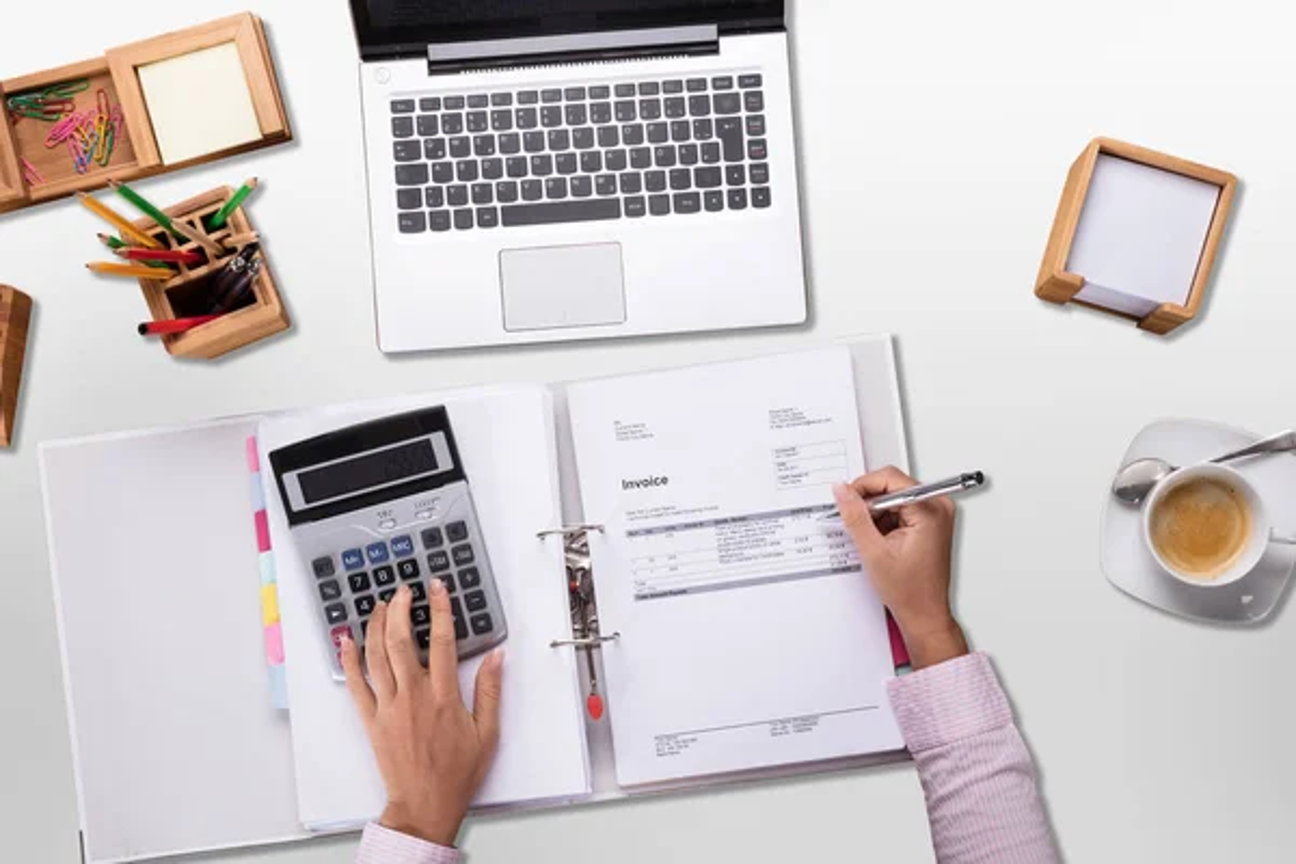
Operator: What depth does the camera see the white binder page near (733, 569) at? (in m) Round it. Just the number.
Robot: 1.2
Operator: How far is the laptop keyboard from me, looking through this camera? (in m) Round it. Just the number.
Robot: 1.3
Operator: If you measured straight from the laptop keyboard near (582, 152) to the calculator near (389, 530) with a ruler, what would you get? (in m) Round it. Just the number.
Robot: 0.3
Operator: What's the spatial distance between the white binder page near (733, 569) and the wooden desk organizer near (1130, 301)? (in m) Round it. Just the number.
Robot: 0.3
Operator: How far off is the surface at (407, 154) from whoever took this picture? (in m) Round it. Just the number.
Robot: 1.3
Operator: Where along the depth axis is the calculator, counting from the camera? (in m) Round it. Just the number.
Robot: 1.2
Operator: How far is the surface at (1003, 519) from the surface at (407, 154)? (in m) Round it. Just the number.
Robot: 0.5
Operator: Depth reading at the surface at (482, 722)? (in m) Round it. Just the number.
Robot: 1.2
